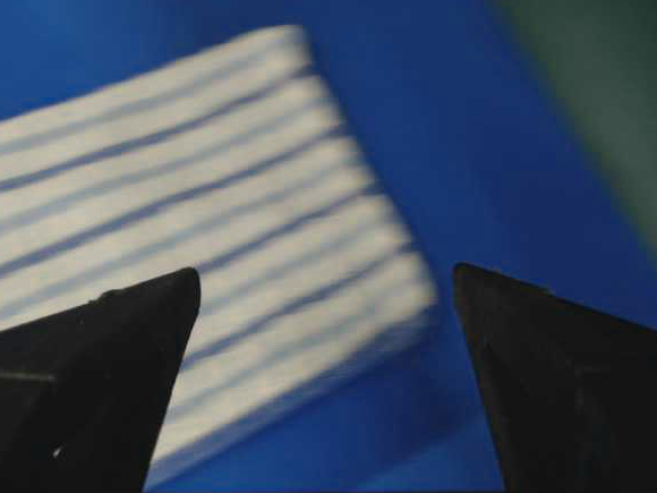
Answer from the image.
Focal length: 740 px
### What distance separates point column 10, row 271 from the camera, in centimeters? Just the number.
25.2

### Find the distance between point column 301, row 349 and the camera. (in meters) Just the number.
0.250

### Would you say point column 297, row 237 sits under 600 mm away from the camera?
Yes.

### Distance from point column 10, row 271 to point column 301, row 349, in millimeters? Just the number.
103

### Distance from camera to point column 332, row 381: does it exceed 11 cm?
Yes.

